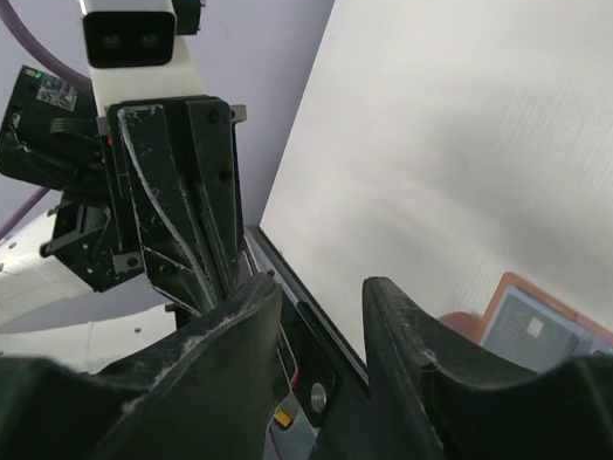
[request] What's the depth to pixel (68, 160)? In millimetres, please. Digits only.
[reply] 293
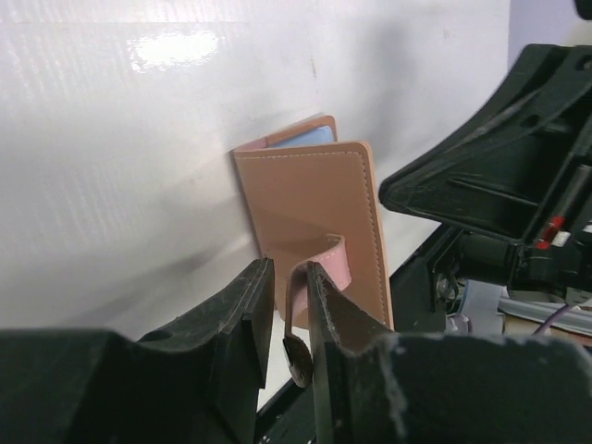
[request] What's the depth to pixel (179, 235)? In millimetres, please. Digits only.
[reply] 168
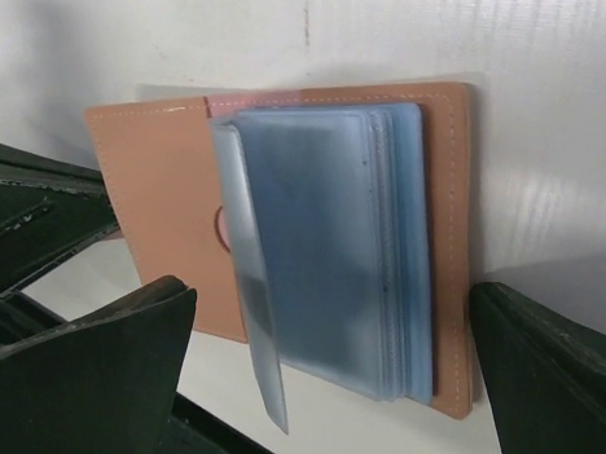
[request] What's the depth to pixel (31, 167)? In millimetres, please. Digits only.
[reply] 226
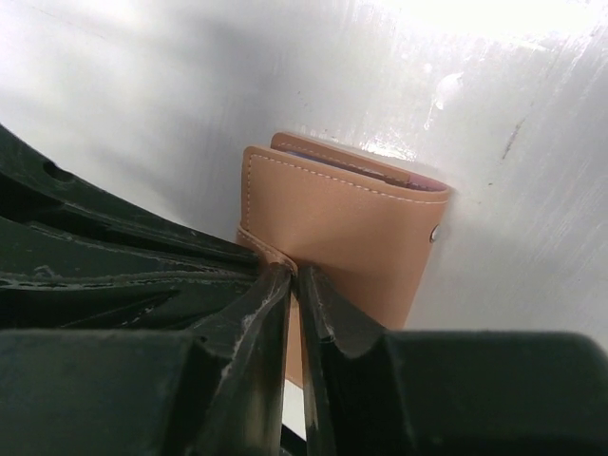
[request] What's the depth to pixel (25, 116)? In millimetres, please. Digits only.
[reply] 249
